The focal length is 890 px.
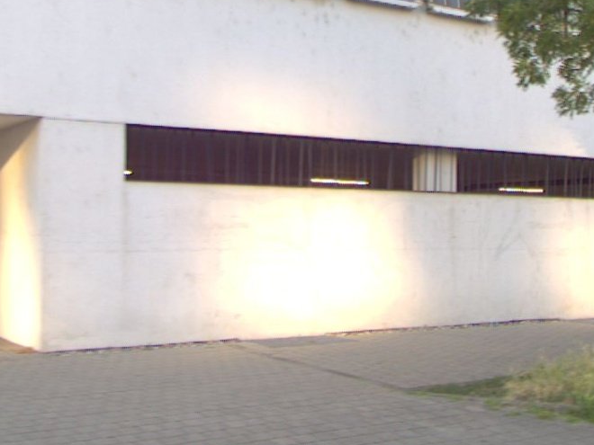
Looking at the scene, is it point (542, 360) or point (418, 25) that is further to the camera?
point (418, 25)

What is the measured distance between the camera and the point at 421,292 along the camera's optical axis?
1188 cm

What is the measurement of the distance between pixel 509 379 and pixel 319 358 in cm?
185

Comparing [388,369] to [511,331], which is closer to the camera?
[388,369]

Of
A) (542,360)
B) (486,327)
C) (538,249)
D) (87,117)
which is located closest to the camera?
(542,360)

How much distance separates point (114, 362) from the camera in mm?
8595

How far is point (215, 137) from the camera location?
11.8 metres

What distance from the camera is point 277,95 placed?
10519 mm

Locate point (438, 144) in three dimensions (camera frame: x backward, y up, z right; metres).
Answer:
(-12.38, 1.04, 1.93)

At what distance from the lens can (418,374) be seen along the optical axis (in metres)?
7.81

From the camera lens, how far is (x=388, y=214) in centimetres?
1154

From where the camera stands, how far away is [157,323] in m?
9.58

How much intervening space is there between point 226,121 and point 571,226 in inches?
243

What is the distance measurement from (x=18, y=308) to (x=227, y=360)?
2.60 m

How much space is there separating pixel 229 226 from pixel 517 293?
4.91m

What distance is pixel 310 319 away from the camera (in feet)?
35.5

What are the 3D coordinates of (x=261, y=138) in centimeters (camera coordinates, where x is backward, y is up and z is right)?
(-1209, 110, -51)

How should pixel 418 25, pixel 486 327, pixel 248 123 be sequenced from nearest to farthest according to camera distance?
pixel 248 123
pixel 486 327
pixel 418 25

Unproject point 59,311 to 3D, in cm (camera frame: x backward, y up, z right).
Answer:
(-892, -88, -244)

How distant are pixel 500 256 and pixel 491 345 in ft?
11.5

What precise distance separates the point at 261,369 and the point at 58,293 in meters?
2.55

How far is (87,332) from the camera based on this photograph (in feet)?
29.9

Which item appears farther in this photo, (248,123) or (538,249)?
(538,249)
